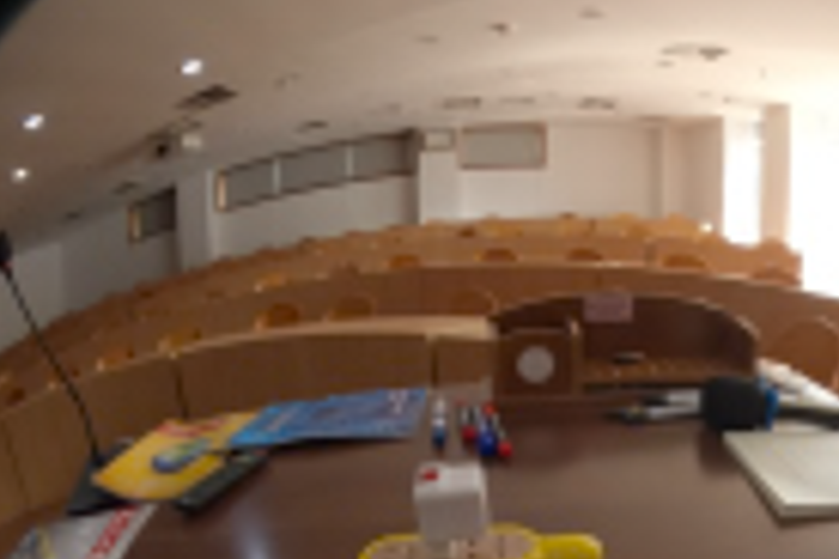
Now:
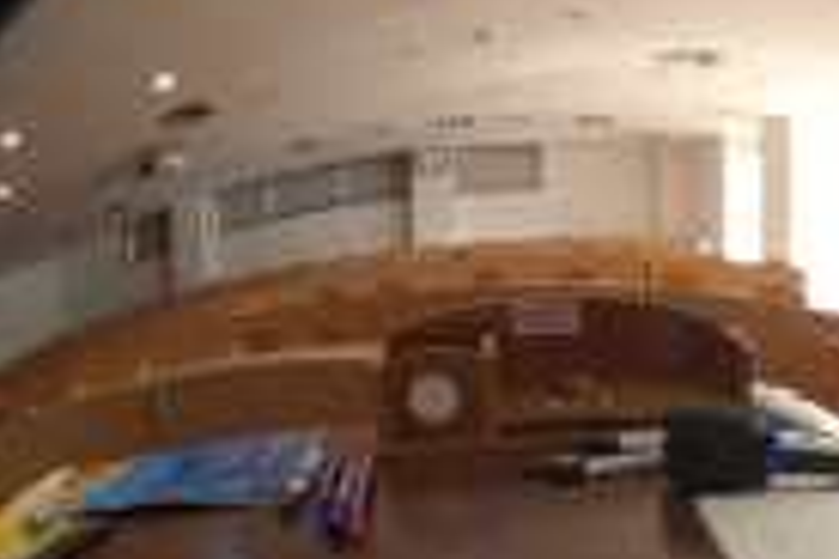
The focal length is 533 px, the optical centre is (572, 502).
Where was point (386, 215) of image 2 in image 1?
[392, 191]
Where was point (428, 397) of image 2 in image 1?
[532, 364]
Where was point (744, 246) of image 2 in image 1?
[743, 227]
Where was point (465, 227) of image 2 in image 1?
[469, 204]
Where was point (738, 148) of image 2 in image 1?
[738, 132]
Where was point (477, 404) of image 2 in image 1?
[567, 369]
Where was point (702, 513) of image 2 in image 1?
[728, 442]
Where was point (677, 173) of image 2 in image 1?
[678, 153]
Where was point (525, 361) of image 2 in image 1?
[597, 340]
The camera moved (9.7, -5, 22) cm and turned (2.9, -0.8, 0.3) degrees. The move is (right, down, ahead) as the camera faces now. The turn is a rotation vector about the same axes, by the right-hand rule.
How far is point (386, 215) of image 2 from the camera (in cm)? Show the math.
Same point in image 1: (392, 191)
Lens distortion: too large to triangulate
Estimated depth ≈ 587.8 cm
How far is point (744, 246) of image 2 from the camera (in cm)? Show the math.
Same point in image 1: (743, 227)
Lens distortion: too large to triangulate
Estimated depth ≈ 567.3 cm
